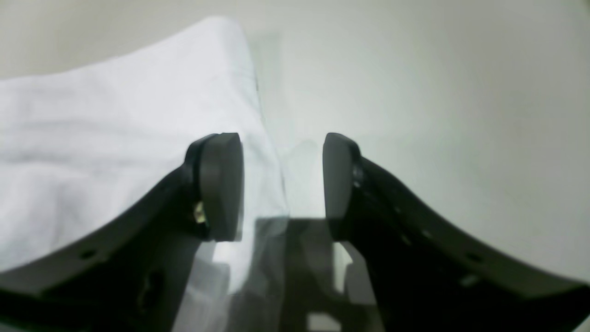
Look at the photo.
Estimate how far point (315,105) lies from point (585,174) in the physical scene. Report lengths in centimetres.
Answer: Roughly 14.3 centimetres.
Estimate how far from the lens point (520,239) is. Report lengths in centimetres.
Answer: Somewhere near 12.6 centimetres.
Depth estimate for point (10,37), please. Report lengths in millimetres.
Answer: Around 171 millimetres.
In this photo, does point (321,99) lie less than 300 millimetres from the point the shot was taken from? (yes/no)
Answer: yes
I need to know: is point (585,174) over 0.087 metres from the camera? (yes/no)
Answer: yes
